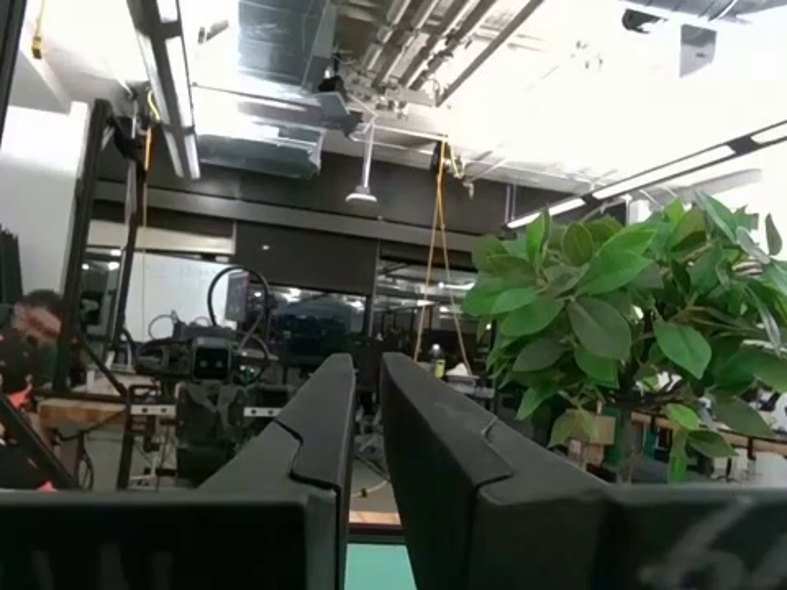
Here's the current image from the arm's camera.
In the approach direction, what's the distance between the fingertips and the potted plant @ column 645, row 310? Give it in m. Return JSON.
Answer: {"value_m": 0.217}
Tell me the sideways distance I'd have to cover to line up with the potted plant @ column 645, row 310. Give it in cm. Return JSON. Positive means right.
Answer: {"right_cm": 19.3}
